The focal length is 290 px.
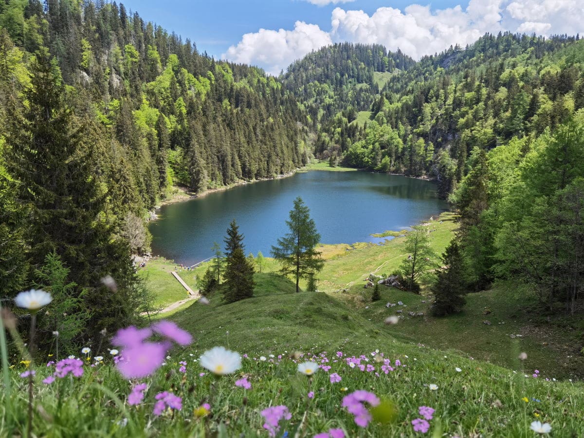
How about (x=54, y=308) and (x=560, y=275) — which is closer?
(x=54, y=308)

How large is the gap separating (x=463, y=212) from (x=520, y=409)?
50737 millimetres

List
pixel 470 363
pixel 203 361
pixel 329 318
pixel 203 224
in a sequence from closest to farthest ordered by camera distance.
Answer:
1. pixel 203 361
2. pixel 470 363
3. pixel 329 318
4. pixel 203 224

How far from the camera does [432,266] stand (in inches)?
1473

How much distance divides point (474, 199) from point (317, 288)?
26.3 m

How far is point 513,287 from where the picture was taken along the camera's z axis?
23500 millimetres

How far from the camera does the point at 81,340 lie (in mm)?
13766

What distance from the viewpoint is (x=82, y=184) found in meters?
16.1

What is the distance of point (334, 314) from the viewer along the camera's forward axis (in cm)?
2152

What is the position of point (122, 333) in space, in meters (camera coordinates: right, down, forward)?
(-1.19, 0.80, 2.06)

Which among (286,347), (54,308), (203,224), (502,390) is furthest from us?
(203,224)

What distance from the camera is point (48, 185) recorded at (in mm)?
15180

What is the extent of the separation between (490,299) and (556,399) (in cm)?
2882

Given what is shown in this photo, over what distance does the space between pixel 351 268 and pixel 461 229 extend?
1804 centimetres

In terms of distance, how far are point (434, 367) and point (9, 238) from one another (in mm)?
15254

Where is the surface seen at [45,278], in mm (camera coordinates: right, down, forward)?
(-9280, 2230, 11062)

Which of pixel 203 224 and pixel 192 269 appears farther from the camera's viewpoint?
pixel 203 224

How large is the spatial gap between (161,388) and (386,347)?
13546mm

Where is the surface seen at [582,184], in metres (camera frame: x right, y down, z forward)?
(19.57, -2.34, 19.73)

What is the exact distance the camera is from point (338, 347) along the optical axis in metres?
13.0

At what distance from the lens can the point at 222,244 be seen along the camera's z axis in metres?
62.5

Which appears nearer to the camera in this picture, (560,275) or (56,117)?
(56,117)

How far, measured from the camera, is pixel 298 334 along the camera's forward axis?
16.2 metres
